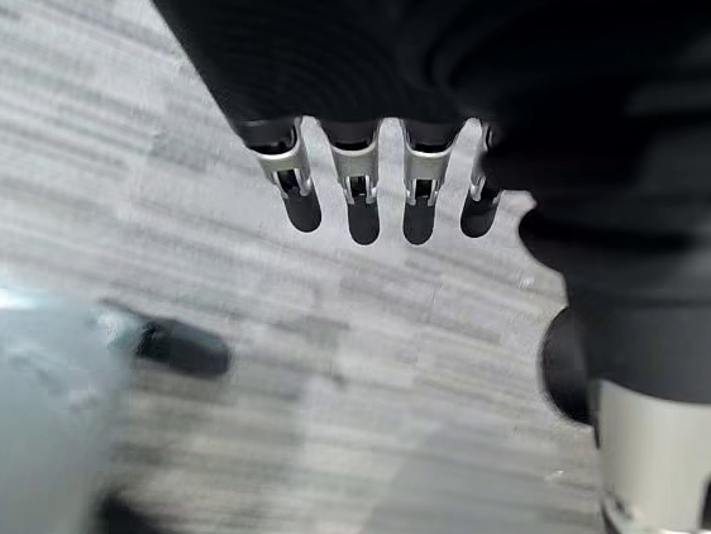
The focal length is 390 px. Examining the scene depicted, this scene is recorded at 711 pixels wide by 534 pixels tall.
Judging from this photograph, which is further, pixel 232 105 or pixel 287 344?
pixel 287 344

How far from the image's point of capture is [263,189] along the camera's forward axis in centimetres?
54.3

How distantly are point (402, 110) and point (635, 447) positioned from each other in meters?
0.075

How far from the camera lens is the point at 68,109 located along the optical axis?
0.508 m

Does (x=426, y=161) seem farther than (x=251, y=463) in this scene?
No

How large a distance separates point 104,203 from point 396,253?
376 mm

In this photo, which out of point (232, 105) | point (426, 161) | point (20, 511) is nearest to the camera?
point (232, 105)

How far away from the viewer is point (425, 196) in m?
0.173

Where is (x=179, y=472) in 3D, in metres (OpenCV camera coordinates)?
(-0.236, 0.277, 0.534)

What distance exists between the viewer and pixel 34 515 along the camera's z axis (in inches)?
7.82

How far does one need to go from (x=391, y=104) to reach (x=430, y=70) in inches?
0.73

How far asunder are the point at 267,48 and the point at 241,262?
487 mm

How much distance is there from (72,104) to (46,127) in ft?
0.133

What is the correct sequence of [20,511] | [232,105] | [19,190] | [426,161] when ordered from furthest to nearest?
[19,190] > [20,511] > [426,161] > [232,105]

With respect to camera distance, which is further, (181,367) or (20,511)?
(181,367)

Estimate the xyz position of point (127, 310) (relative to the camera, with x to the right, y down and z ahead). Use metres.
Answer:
(-0.285, 0.056, 0.515)

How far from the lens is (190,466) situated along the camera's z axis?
536 millimetres

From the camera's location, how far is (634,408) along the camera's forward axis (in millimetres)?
61

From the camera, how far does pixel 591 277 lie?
0.189 ft

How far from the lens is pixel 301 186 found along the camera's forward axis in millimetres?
155

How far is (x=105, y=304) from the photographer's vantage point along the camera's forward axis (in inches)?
20.08

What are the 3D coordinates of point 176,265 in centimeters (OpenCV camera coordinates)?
(-22.7, -0.1, 52.4)

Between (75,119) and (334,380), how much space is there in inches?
18.02
